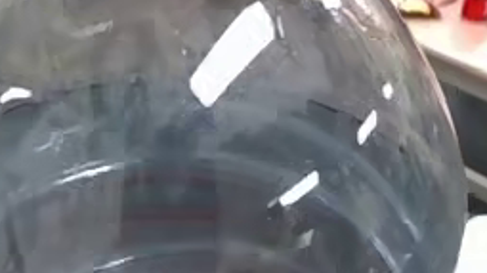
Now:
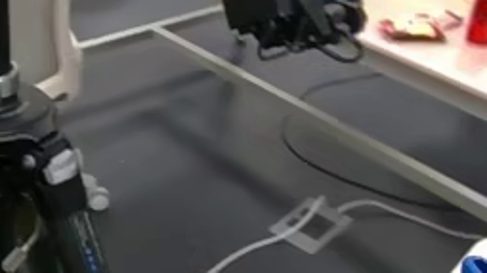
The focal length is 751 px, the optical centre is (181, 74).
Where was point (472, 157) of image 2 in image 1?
[469, 135]
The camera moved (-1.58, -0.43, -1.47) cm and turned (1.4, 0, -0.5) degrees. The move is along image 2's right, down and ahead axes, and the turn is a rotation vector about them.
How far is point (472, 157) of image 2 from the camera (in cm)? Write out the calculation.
Match in image 1: (469, 135)
Lens distortion: small
Corrected for the turn = (469, 135) rotated by (-1.4, 0, 0.5) degrees = (469, 156)
Disparity in x = 469 - 472 = -3 px, too small to triangulate
Depth by eye ≈ 251.1 cm
